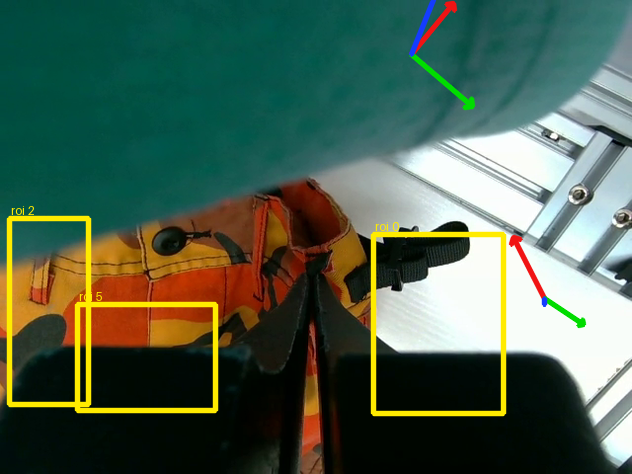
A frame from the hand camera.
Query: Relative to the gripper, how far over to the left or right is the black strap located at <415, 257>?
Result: right 4.7 cm
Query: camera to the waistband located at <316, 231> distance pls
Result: 19.7 cm
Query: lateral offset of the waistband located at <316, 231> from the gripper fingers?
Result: right 0.2 cm
